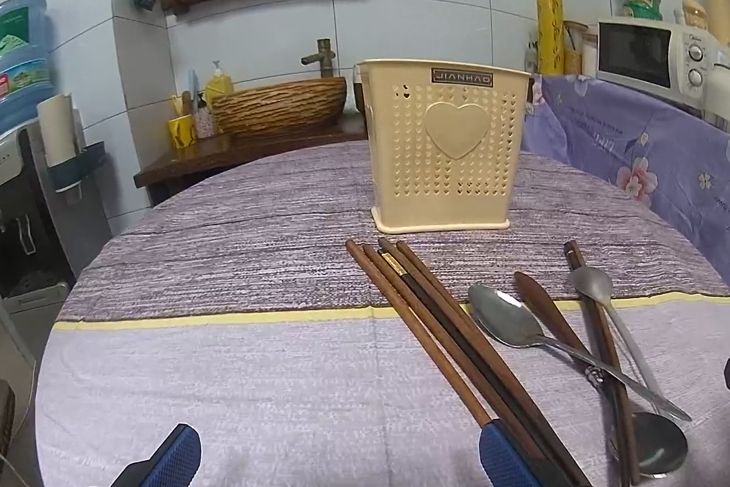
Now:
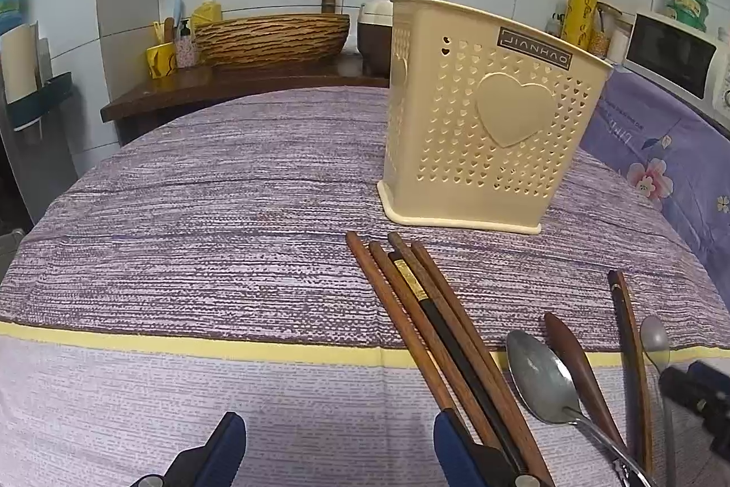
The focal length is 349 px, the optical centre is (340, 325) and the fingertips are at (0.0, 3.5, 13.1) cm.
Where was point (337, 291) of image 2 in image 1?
[339, 278]
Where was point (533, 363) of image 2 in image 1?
[497, 307]
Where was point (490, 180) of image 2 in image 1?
[453, 187]
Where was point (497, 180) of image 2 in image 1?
[459, 187]
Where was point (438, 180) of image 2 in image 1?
[411, 194]
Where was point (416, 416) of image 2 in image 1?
[399, 346]
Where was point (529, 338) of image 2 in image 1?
[493, 292]
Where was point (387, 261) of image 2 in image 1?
[376, 254]
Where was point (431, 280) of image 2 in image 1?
[409, 262]
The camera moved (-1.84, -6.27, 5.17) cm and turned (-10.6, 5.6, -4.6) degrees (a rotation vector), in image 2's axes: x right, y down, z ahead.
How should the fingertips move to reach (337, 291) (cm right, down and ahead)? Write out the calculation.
Match in image 1: (339, 278)
Lens distortion: small
With the camera's turn undone = (339, 278) rotated by (10.6, -5.6, 4.6) degrees = (311, 208)
Disparity in y = 208 - 291 = -83 px
Pixels from centre = 208 - 325 = -117 px
Depth = (focal length · move down - pixels from centre · move ahead) / disparity = (349 · (-6.27) - (-117) · 5.17) / (-83) = (-2188.23 - (-604.89)) / (-83) = -1583.34 / (-83) = 19.1 cm
Right of the camera = (x - centre x) · depth / focal length = (337 - 340) · 19.1 / 349 = -0.2 cm
Down from the camera = (y - centre y) · depth / focal length = (291 - 325) · 19.1 / 349 = -1.9 cm
Offset = (right, down, depth) - fingertips = (-0.2, -1.9, 19.1) - (0.0, 3.5, 13.1) = (-0.2, -5.4, 6.0) cm
Between the fingers? no
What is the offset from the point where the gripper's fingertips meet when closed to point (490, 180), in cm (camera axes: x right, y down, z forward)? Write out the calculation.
Match in image 1: (453, 187)
Lens distortion: too large to triangulate
Depth ≈ 20.5 cm
Right of the camera ≈ 10.2 cm
Down from the camera ≈ -9.8 cm
Offset = (right, down, depth) - fingertips = (10.2, -9.8, 20.5) - (0.0, 3.5, 13.1) = (10.2, -13.3, 7.4) cm
Between the fingers? no
